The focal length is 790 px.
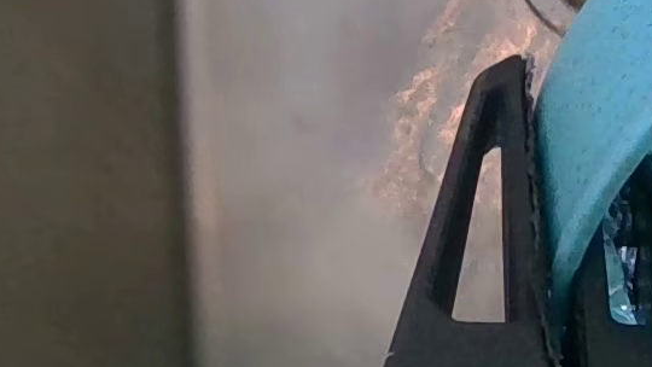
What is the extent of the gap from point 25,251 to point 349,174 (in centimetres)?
19.7

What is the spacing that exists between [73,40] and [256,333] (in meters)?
0.204

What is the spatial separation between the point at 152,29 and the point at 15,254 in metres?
0.151

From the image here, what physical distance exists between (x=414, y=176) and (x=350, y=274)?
6.4cm

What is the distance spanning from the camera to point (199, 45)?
1.393 ft

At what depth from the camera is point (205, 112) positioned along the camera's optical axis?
429 mm

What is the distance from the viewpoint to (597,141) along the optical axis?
9.0cm

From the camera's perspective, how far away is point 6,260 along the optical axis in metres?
0.262

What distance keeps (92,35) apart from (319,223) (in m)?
0.167

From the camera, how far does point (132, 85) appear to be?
1.183ft

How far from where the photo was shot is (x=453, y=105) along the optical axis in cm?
43.0

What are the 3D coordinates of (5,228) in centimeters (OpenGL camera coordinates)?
(-9.6, -1.3, -26.2)

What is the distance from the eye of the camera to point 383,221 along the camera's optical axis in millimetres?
439

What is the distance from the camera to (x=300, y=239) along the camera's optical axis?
0.441 metres

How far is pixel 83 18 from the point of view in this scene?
1.035 ft

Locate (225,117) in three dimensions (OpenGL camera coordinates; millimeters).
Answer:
(-51, 36, -432)

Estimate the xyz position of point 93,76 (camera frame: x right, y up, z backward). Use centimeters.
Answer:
(-8.9, 4.3, -32.4)
